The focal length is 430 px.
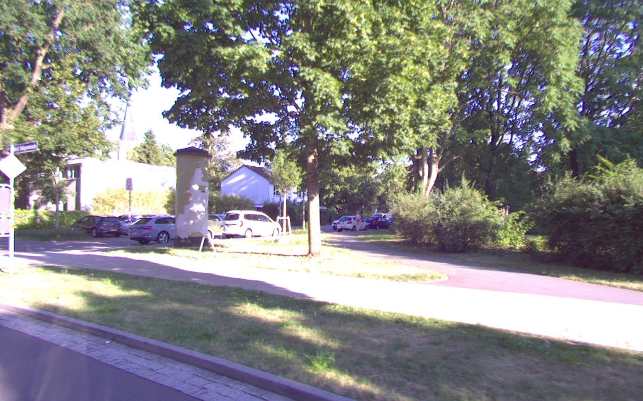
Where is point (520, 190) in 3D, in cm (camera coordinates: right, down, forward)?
(1464, -68, 3135)

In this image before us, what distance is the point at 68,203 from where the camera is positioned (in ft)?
132

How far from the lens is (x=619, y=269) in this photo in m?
10.0

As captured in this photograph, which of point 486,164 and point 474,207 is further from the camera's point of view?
point 486,164

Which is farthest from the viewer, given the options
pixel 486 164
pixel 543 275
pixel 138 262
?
pixel 486 164

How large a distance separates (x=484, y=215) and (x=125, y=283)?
1098 cm

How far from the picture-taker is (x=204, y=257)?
14677 mm

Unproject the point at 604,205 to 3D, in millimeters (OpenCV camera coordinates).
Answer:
(6682, 122, 9944)

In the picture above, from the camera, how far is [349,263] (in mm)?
12235

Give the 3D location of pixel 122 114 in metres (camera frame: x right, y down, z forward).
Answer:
(-16.41, -6.90, 36.69)

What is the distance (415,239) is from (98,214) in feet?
92.9

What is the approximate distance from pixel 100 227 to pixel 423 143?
83.0ft

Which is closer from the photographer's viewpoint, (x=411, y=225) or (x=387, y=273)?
(x=387, y=273)

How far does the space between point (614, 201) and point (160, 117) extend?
12.0m

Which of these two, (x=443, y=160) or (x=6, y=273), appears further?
(x=443, y=160)

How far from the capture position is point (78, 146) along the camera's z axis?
1092 inches

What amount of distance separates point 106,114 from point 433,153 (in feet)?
93.5

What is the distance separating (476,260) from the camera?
42.2ft

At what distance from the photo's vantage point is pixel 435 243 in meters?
15.7

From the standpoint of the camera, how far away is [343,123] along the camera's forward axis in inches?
361

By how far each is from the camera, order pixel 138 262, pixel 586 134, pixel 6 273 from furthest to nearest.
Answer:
pixel 586 134, pixel 138 262, pixel 6 273

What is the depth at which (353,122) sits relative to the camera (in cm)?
913

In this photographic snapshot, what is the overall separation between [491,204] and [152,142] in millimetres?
61606
